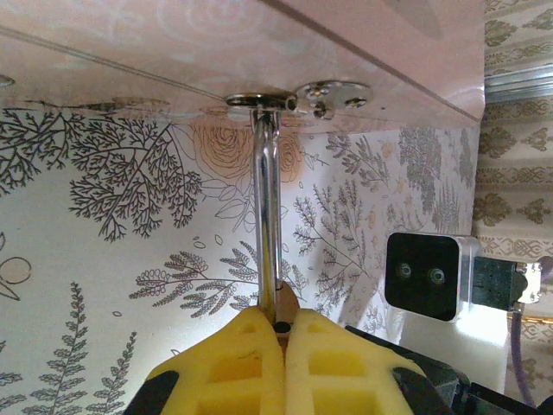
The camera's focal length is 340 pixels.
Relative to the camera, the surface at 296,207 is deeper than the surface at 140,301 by 2.8 inches.
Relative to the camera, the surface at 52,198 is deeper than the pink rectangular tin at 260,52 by 1.8 inches.
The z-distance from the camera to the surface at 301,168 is 7.6 inches.
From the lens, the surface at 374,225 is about 10.8 inches away.
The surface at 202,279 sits 5.5 inches from the camera.
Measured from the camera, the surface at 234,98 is 3.1 inches away.
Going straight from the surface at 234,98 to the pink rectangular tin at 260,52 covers 1.1 inches.
